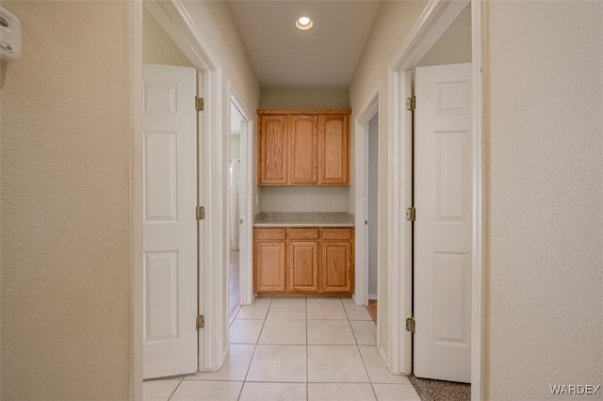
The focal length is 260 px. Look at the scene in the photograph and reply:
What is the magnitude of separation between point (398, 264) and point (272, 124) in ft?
8.26

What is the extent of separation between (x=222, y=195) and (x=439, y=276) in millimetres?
1630

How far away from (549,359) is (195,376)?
1936mm

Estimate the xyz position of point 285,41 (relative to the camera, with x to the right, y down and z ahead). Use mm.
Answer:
(-165, -1593, 2656)

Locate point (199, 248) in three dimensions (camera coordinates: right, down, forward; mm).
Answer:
(-701, 326, 1815)

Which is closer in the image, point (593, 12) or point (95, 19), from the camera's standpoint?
point (593, 12)

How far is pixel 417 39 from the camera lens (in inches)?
57.4

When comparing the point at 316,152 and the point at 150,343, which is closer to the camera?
the point at 150,343

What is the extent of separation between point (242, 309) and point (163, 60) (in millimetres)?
2494

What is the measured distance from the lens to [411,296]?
1803mm

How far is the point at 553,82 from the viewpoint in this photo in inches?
26.2

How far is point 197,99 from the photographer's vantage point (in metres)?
1.81

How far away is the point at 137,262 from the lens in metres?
0.97

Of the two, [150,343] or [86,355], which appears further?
[150,343]

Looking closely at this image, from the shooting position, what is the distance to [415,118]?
177 cm

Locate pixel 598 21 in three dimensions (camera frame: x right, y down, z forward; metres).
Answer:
(0.63, -0.38, 0.56)

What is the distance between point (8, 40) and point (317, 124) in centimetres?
320

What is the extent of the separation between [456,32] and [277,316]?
9.43 feet

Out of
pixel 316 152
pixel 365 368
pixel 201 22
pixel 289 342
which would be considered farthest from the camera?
pixel 316 152

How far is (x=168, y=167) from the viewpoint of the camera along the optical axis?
176cm

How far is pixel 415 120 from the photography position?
1789mm

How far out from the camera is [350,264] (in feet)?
10.7

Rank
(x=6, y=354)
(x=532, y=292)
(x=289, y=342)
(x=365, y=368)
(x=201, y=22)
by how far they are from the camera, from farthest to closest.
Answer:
(x=289, y=342), (x=365, y=368), (x=201, y=22), (x=532, y=292), (x=6, y=354)
